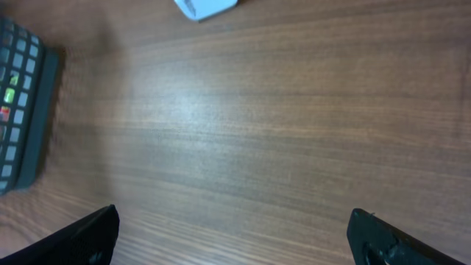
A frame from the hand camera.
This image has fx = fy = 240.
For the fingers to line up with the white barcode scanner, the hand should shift 5.5 centimeters to the left.
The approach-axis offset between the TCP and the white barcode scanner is 33.6 centimeters.
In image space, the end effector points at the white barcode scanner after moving up.
